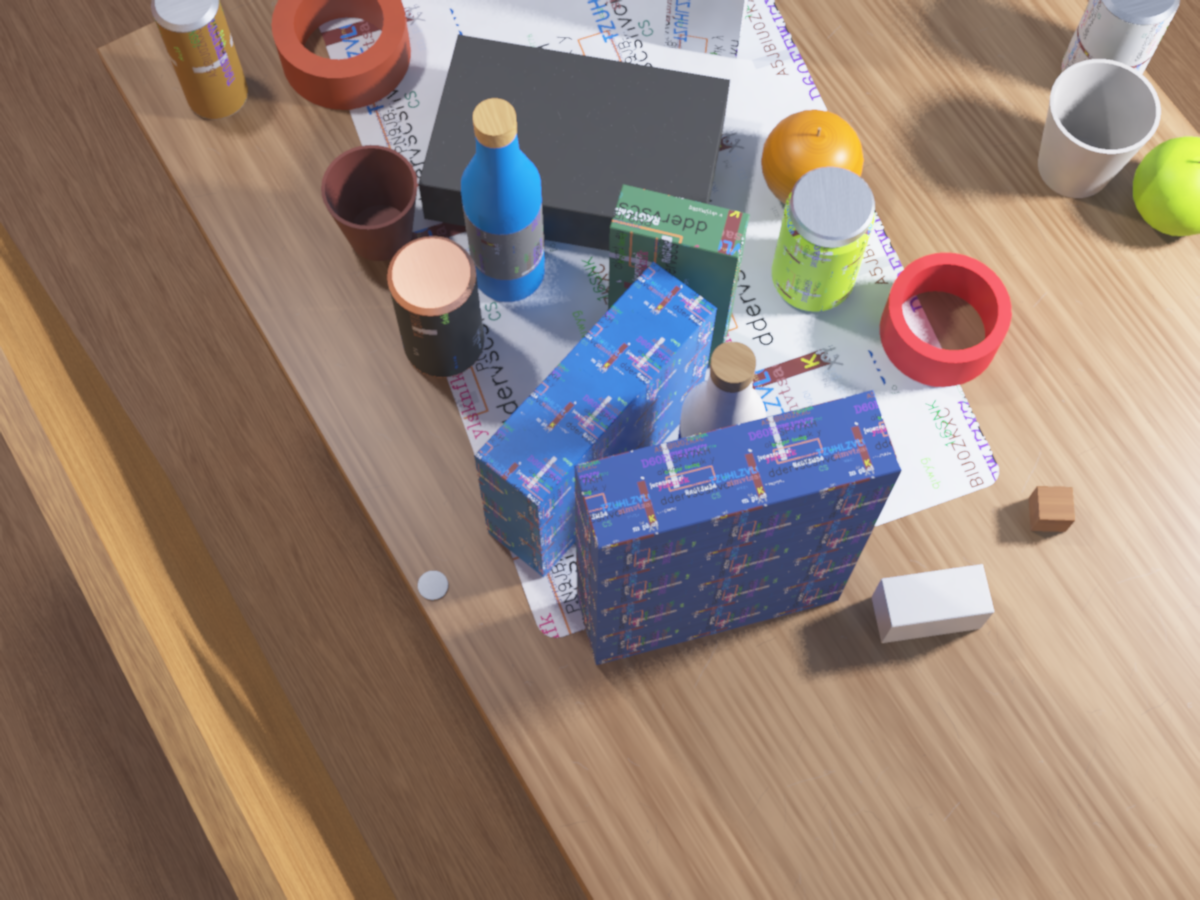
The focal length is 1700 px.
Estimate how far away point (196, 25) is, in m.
1.33
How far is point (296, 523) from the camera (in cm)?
223.6
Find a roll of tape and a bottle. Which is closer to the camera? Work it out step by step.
Roll of tape: pixel (346, 74), depth ≈ 141.2 cm
Bottle: pixel (503, 208), depth ≈ 125.3 cm
Depths: 125.3 < 141.2
Closer to the camera: bottle
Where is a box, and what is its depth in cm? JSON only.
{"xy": [728, 524], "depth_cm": 104.0}
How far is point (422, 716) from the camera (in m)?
2.14
